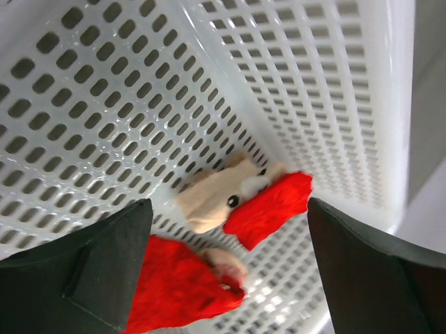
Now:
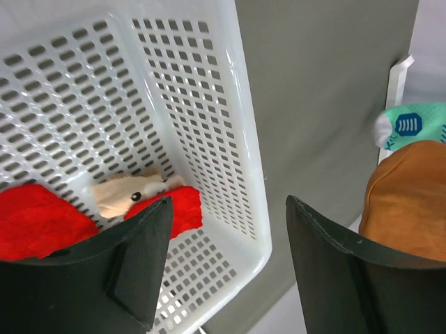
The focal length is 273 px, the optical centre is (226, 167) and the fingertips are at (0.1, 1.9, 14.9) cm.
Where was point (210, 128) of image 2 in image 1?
[318, 82]
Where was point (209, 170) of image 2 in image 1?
[312, 137]
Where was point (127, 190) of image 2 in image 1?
[220, 195]
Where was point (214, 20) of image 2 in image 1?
out of view
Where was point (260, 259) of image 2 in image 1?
[389, 227]
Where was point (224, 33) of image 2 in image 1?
out of view
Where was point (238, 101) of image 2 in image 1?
[386, 16]
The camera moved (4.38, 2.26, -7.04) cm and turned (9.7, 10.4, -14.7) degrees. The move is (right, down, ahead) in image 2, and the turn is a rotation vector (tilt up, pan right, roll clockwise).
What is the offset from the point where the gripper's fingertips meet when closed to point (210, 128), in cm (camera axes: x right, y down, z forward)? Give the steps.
In image 1: (318, 82)
Lens distortion: small
With the camera's turn undone = (318, 82) rotated by (-9.7, -10.4, 14.7) degrees = (275, 151)
Shift in x = 275 − 210 = 65 px
Pixels from centre = 275 − 226 = 49 px
Depth = (focal length × move right − pixels from centre × move ahead) / shift = (273 × 4.38 − 49 × (-7.04)) / 65 = (1195.74 − (-344.96)) / 65 = 1540.7 / 65 = 23.7 cm
Right of the camera = (x − centre x) × depth / focal length = (210 − 226) × 23.7 / 273 = -1.4 cm
Down from the camera = (y − centre y) × depth / focal length = (128 − 167) × 23.7 / 273 = -3.4 cm
From the fingertips = (right, down, depth) − fingertips = (-1.4, -3.4, 23.7) − (0.1, 1.9, 14.9) = (-1.5, -5.3, 8.8) cm
Between the fingers? no
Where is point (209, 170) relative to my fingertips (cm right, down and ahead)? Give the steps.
In image 1: (312, 137)
Lens distortion: small
With the camera's turn undone = (312, 137) rotated by (-9.7, -10.4, 14.7) degrees = (259, 199)
Shift in x = 259 − 209 = 50 px
Pixels from centre = 259 − 226 = 33 px
Depth = (focal length × move right − pixels from centre × move ahead) / shift = (273 × 4.38 − 33 × (-7.04)) / 50 = (1195.74 − (-232.32)) / 50 = 1428.06 / 50 = 28.6 cm
Right of the camera = (x − centre x) × depth / focal length = (209 − 226) × 28.6 / 273 = -1.8 cm
Down from the camera = (y − centre y) × depth / focal length = (170 − 167) × 28.6 / 273 = 0.3 cm
From the fingertips = (right, down, depth) − fingertips = (-1.8, 0.3, 28.6) − (0.1, 1.9, 14.9) = (-1.9, -1.6, 13.7) cm
Between the fingers? no
